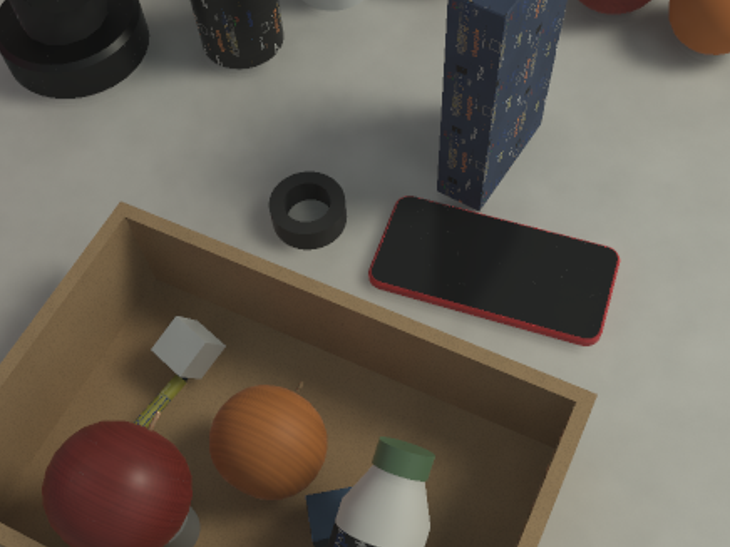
Query: What depth does the camera see the block @ (188, 348) at, in centimetres? Round it. Digits only.
Result: 51
Query: How far from the box @ (503, 47) is point (30, 51), in centimetres? Round it. Digits only.
Result: 37
Query: does the camera sit more than 36 cm from the box @ (503, 47)
Result: yes
